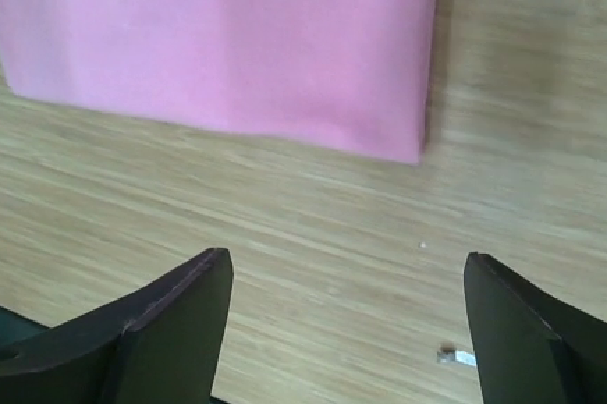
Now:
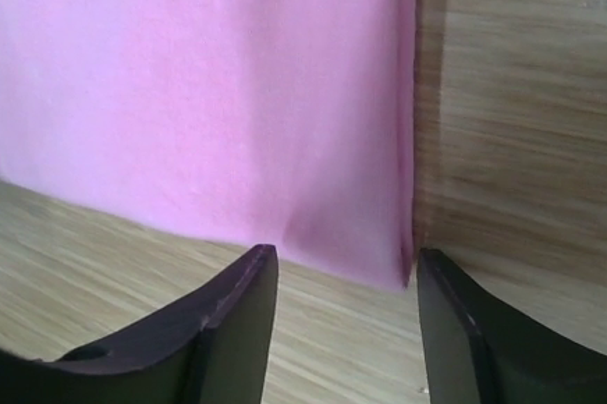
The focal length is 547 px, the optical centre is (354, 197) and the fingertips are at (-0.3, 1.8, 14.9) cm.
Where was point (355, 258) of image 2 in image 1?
[383, 141]
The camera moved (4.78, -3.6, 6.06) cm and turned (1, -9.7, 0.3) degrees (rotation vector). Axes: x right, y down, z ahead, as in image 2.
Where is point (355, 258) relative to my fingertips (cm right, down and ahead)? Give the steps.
Same point in image 1: (383, 141)
Lens distortion: small
Without the rotation = (383, 141) rotated by (-1, 9.7, -0.3) degrees = (477, 149)
Parallax in x = 477 - 355 = 122 px
Pixels from centre = 477 - 354 = 123 px
Depth = (focal length × move right - pixels from centre × move ahead) / parallax = (547 × 4.78 - 123 × 6.06) / 122 = (2614.66 - 745.38) / 122 = 1869.28 / 122 = 15.3 cm
Right of the camera = (x - centre x) × depth / focal length = (355 - 354) × 15.3 / 547 = 0.0 cm
Down from the camera = (y - centre y) × depth / focal length = (258 - 197) × 15.3 / 547 = 1.7 cm
From the fingertips = (right, down, depth) - fingertips = (0.0, 1.7, 15.3) - (-0.3, 1.8, 14.9) = (0.3, -0.1, 0.4) cm
Between the fingers? yes
